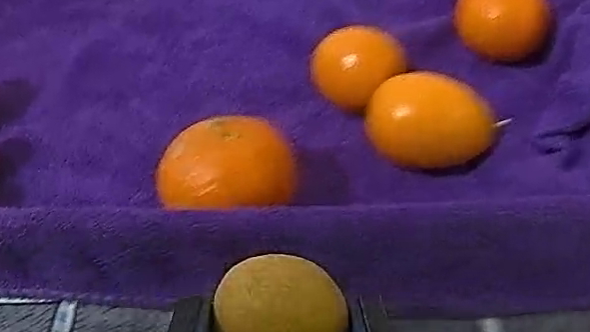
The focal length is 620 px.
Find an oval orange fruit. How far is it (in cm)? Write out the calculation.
Location: (426, 119)
Opposite edges: (365, 121), (493, 121)
Apparent size = 493 - 365 = 128 px
Actual size ≈ 4.2 cm
Distance from the camera = focal length · actual size / apparent size = 620 · 4.2 / 128 = 20.3 cm
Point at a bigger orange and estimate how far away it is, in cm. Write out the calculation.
Location: (221, 159)
Opposite edges: (158, 165), (295, 159)
Apparent size = √((295 - 158)² + (165 - 159)²) = 137 px
Actual size ≈ 4.0 cm
Distance from the camera = focal length · actual size / apparent size = 620 · 4.0 / 137 = 18.1 cm
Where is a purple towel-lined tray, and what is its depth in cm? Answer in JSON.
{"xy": [110, 37], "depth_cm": 28.3}
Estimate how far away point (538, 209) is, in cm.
14.9
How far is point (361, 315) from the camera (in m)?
0.109
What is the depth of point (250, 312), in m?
0.108
